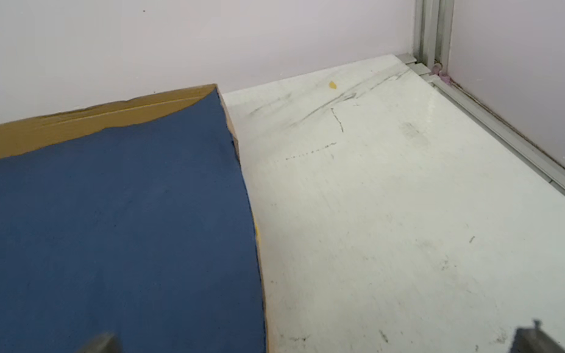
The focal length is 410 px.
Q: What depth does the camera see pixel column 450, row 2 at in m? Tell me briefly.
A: Its depth is about 0.415 m.
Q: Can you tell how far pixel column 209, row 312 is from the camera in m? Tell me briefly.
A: About 0.181 m.
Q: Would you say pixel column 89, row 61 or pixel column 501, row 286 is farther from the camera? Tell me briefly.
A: Pixel column 89, row 61 lies farther out.
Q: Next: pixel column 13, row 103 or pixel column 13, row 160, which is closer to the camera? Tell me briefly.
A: Pixel column 13, row 160 is closest.
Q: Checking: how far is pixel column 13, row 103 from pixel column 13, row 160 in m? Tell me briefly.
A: About 0.131 m apart.
